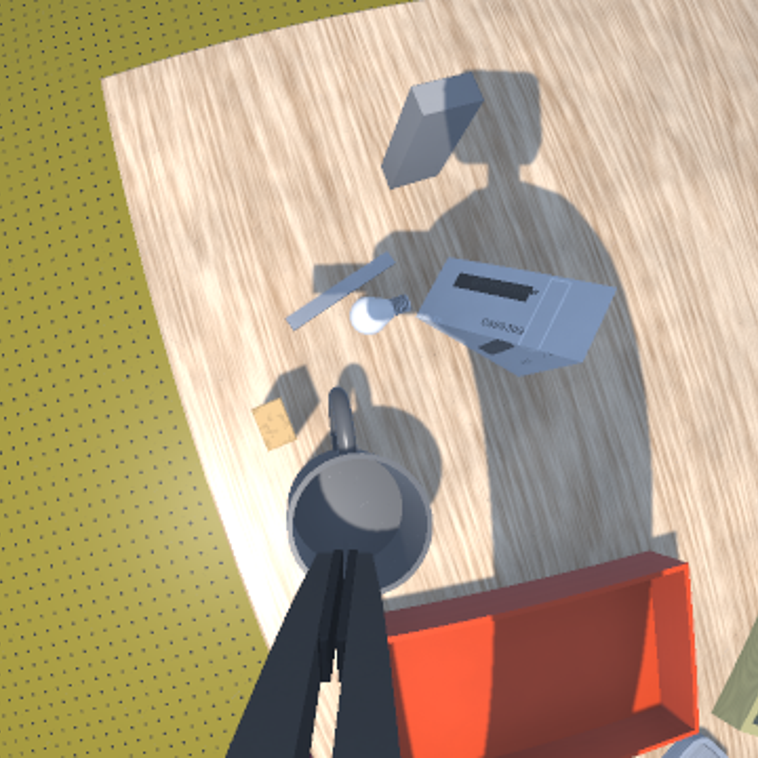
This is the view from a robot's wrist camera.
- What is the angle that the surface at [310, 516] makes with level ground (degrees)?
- 0 degrees
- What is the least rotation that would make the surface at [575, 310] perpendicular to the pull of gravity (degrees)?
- 53 degrees
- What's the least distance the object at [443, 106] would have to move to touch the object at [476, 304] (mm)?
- 56 mm
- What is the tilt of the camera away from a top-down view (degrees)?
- 8 degrees
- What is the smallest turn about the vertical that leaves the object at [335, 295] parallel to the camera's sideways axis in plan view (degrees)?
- 35 degrees
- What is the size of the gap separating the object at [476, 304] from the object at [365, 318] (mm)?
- 10 mm
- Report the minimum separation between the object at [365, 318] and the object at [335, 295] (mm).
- 9 mm
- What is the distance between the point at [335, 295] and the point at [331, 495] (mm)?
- 126 mm
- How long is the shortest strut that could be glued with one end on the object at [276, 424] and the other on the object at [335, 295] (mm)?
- 45 mm
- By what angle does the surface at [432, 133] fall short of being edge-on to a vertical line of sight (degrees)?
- 0 degrees
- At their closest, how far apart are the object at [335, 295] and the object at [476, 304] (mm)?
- 29 mm
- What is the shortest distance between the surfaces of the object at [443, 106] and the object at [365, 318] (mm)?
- 74 mm
